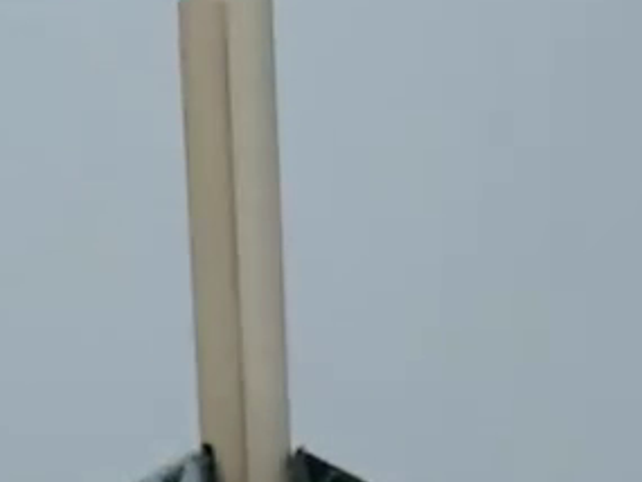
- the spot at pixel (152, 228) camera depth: 41.3cm
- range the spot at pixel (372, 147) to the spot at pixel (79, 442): 17.1cm
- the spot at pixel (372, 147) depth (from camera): 40.8cm
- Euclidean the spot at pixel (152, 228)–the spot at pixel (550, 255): 15.9cm
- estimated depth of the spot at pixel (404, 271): 40.9cm
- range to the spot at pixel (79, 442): 42.1cm
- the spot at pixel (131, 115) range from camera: 41.1cm
